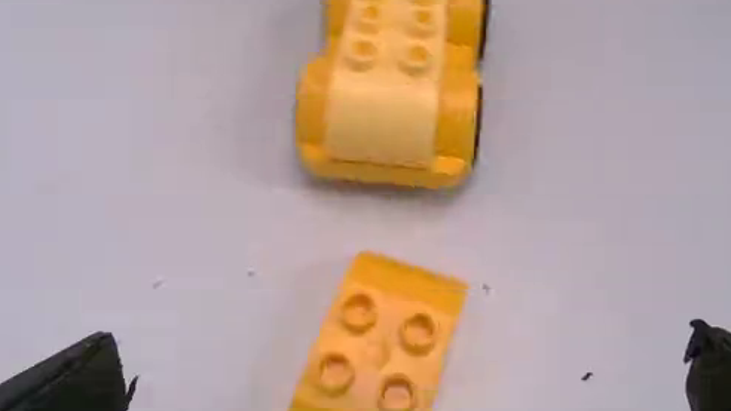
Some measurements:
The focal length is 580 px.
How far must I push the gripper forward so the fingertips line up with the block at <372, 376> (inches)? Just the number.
1.3

